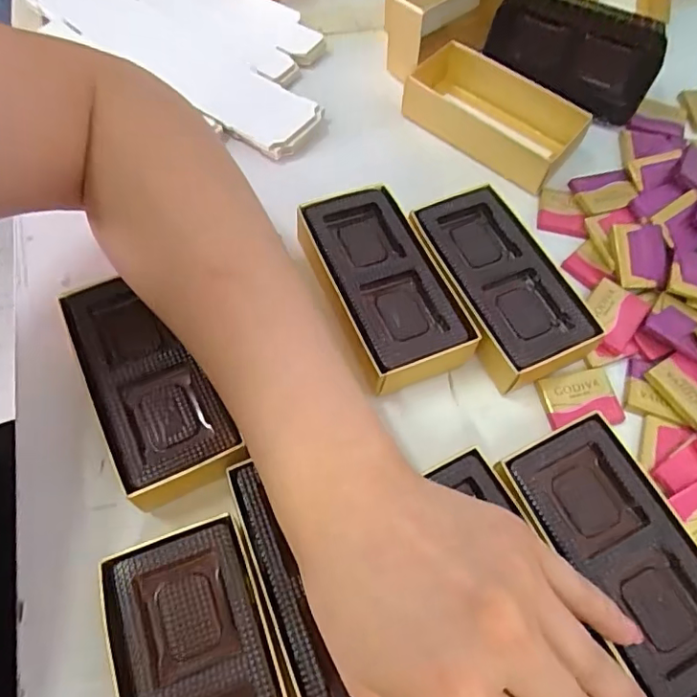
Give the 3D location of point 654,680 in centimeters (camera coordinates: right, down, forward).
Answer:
(12.1, 13.1, 22.1)

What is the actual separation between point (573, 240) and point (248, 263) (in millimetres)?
226

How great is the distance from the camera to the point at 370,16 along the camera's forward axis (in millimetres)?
429

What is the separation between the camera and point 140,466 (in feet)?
0.803

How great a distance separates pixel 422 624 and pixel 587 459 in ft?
0.414

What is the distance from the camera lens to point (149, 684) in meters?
0.215

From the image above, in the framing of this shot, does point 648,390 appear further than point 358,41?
No

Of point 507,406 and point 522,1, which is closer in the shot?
point 507,406

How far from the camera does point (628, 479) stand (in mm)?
253

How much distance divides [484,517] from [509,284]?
144mm

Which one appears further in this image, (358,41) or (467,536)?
(358,41)

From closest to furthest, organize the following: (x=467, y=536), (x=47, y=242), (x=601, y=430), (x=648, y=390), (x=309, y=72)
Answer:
(x=467, y=536) < (x=601, y=430) < (x=648, y=390) < (x=47, y=242) < (x=309, y=72)

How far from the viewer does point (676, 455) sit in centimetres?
28.1

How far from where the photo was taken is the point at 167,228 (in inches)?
9.00

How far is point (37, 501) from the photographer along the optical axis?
10.49 inches

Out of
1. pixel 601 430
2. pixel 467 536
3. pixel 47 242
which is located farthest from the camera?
pixel 47 242

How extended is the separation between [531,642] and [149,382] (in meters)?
0.192

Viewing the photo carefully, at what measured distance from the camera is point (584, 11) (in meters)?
0.376

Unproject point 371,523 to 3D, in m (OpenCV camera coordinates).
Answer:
(0.008, 0.061, 0.196)

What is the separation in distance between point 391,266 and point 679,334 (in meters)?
0.166

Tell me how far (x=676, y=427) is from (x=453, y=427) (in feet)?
0.381

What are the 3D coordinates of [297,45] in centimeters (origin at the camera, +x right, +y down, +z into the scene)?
(-3.8, -22.4, 41.1)

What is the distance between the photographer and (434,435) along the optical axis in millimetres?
294
